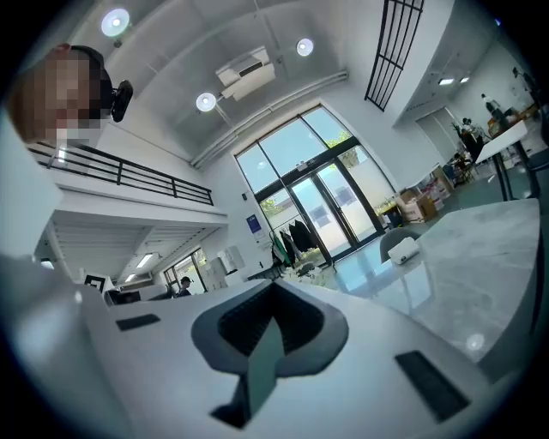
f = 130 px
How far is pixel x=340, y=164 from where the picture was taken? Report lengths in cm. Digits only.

325.8

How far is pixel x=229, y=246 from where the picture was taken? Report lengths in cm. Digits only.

359.3

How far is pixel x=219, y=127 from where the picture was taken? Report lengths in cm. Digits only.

404.1

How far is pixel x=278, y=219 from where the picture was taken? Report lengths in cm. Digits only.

358.9

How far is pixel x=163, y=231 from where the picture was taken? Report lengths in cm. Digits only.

265.3

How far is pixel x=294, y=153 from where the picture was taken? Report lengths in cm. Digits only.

366.7

